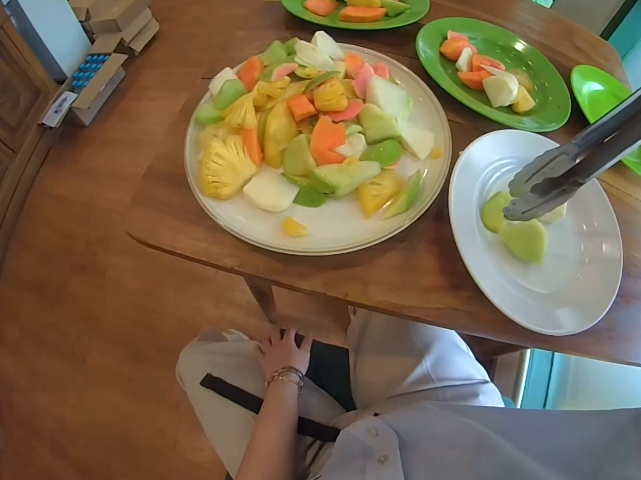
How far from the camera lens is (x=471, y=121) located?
349mm

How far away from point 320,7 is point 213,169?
0.992 feet

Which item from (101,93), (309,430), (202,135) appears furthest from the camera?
(101,93)

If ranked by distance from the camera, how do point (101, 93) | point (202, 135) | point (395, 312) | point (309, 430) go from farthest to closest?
point (101, 93) → point (309, 430) → point (202, 135) → point (395, 312)

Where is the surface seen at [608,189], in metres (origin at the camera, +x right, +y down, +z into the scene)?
(0.374, -0.076, 0.322)

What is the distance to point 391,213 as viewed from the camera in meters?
0.29

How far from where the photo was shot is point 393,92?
0.31 metres

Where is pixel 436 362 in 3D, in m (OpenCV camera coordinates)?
(0.163, 0.174, 0.440)

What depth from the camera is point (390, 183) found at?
298mm

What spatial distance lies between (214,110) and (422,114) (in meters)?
0.22

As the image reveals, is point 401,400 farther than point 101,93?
No

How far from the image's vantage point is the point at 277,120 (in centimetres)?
30.1

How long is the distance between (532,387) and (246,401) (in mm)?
722

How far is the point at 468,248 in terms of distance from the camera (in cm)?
26.8

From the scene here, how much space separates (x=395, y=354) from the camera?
0.47 metres

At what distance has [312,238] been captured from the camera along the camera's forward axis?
28.5 centimetres

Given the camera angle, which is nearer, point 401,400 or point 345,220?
point 345,220

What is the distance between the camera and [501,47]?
1.165 ft

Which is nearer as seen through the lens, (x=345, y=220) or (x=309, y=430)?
(x=345, y=220)

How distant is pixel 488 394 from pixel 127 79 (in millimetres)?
2106

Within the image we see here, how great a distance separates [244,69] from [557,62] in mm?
496

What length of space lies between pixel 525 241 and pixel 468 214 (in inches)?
2.47

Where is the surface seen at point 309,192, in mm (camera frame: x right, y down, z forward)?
(-10, -42, 297)
